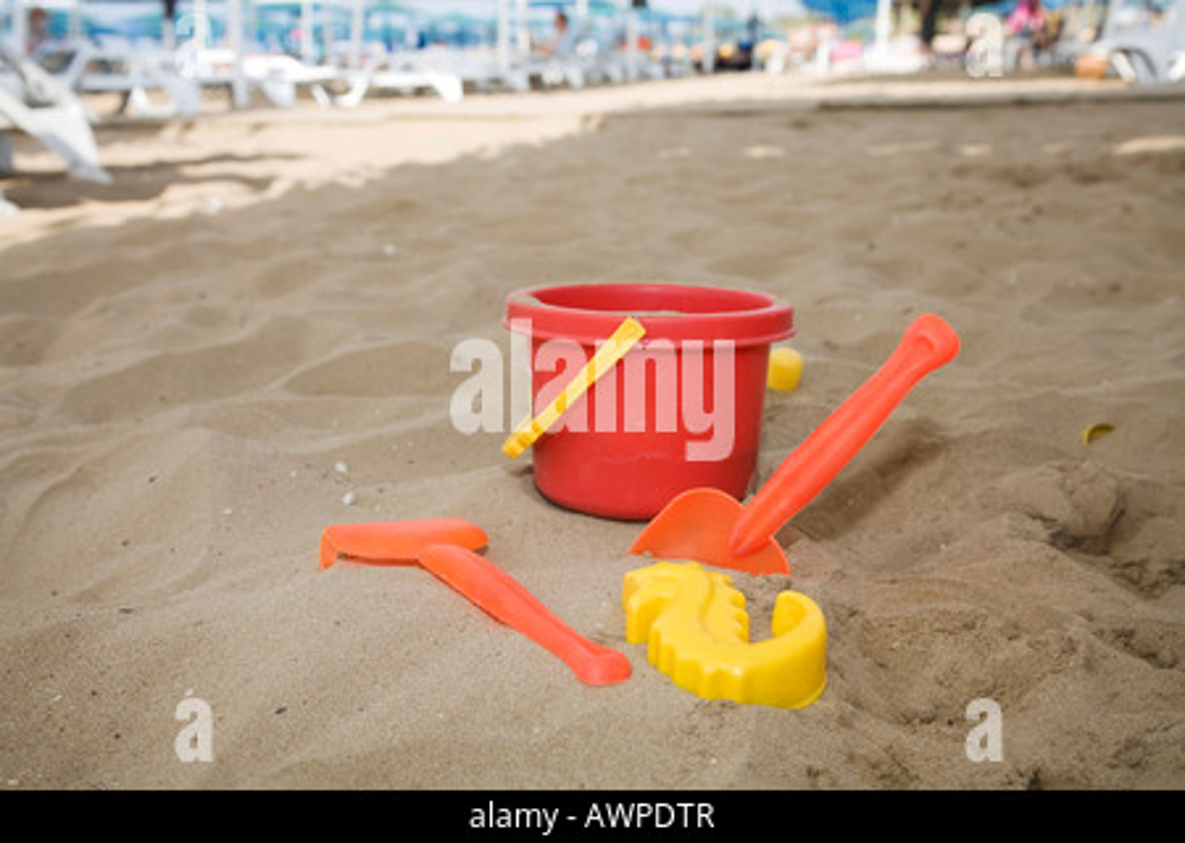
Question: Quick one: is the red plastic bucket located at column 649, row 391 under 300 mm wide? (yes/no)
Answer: yes

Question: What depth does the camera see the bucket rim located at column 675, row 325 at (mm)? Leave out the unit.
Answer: 772

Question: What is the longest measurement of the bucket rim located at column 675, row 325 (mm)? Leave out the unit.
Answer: 161

